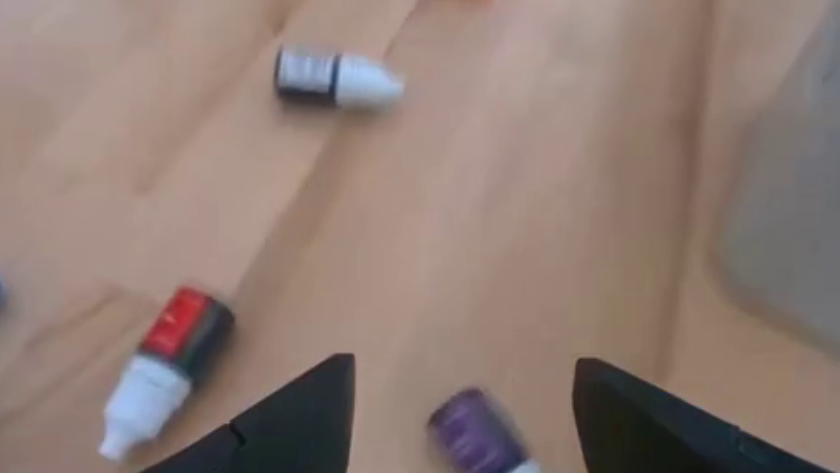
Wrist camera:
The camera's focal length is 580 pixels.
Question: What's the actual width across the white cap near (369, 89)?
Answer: ~1.7 centimetres

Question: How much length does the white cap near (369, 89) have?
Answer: ~2.5 centimetres

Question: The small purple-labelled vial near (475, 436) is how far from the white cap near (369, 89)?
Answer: ~13.8 centimetres

